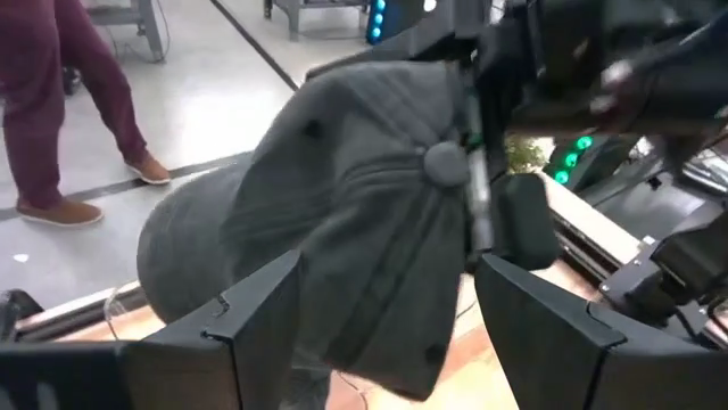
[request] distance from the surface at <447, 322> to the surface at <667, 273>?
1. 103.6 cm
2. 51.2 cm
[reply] 2.
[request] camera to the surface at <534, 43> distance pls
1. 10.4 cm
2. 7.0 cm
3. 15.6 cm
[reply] 3.
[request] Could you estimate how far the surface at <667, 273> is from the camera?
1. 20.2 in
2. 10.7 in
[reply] 1.
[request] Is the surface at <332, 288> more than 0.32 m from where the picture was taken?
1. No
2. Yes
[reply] 1.
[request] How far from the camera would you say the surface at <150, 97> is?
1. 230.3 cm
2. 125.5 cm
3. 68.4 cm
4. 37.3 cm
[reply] 1.
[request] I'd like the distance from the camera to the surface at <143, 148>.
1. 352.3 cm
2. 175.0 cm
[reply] 2.
